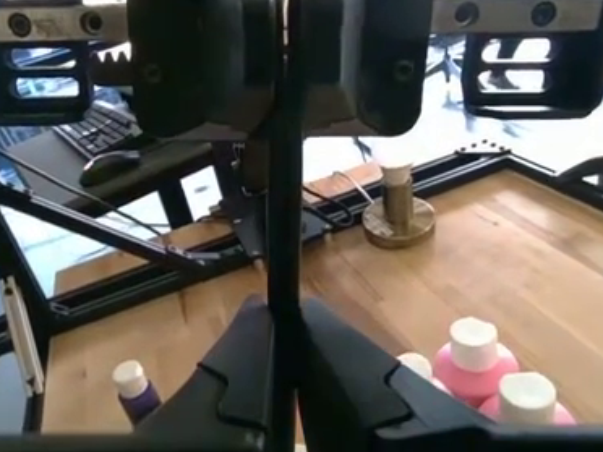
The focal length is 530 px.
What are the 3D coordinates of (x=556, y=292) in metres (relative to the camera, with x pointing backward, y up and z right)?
(-0.592, -0.071, 0.268)

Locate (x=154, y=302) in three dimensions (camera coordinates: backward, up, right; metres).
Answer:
(-0.713, -0.106, -0.205)

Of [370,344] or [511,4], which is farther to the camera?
[511,4]

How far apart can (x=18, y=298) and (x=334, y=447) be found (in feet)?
2.20

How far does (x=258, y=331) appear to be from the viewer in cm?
8.6

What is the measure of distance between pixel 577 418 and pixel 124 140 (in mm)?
927

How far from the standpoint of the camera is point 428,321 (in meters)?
0.59

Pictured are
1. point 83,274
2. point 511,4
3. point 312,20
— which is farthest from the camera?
point 83,274

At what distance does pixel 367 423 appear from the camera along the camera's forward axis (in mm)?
62

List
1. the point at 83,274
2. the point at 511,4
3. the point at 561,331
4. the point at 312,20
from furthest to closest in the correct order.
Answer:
the point at 83,274
the point at 561,331
the point at 511,4
the point at 312,20

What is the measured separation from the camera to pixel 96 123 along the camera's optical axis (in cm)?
122.6

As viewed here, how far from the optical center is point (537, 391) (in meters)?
0.29

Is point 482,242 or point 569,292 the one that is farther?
point 482,242

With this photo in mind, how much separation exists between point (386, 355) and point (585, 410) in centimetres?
46.4

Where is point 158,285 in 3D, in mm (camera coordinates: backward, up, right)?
(-720, -84, -202)

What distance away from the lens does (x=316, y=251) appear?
0.75 metres

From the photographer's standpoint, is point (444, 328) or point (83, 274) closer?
point (444, 328)

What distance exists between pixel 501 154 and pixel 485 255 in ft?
0.81

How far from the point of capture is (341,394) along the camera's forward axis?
0.230ft

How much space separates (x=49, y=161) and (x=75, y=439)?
49.27 inches

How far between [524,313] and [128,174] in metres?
0.72

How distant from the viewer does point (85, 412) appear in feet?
1.82

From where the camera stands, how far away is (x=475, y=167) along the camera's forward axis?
0.83m
